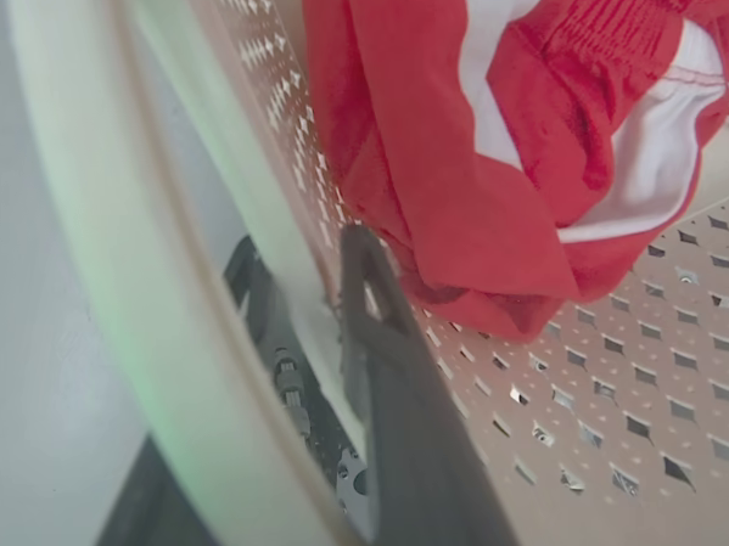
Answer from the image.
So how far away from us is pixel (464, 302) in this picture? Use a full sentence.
In this image, the depth of pixel (464, 302) is roughly 7.5 inches.
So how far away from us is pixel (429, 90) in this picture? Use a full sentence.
In this image, the depth of pixel (429, 90) is roughly 6.2 inches.
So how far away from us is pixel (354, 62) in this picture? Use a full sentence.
In this image, the depth of pixel (354, 62) is roughly 6.9 inches.
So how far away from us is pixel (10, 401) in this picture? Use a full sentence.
In this image, the depth of pixel (10, 401) is roughly 18.5 inches.
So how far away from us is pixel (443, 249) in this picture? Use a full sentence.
In this image, the depth of pixel (443, 249) is roughly 6.8 inches.
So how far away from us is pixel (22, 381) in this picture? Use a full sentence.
In this image, the depth of pixel (22, 381) is roughly 18.3 inches.
